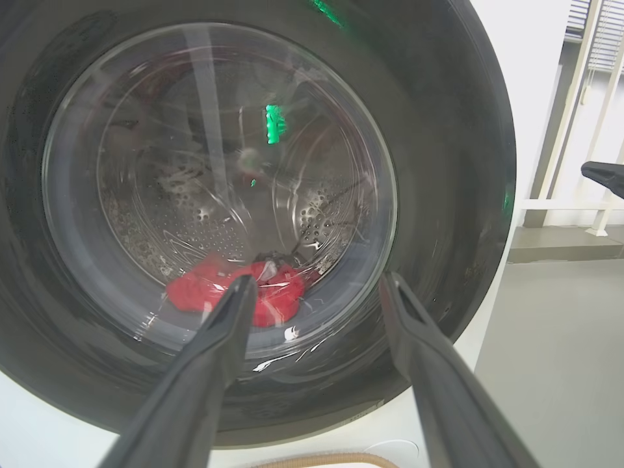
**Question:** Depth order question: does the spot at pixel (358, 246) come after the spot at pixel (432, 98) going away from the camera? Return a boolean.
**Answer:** True

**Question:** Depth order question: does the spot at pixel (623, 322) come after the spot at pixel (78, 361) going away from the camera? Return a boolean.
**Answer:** True

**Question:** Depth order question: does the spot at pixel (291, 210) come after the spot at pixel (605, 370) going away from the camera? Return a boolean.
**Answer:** False

